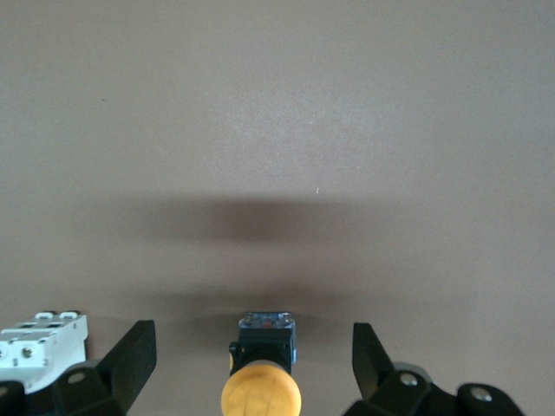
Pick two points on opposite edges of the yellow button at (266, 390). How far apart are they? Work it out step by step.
Physical size ≈ 3.7 cm
Endpoints: (223, 390), (298, 390)
Size in pixels = 298 − 223 = 75 px
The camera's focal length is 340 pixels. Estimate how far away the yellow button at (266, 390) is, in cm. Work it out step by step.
Depth = focal length × physical size ÷ size in pixels = 340 × 3.7 ÷ 75 = 16.8 cm
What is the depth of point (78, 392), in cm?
9.9
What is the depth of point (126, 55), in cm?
21.9
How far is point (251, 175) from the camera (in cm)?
22.6
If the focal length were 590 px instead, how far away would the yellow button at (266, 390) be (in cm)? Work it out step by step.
Depth = focal length × physical size ÷ size in pixels = 590 × 3.7 ÷ 75 = 29.1 cm
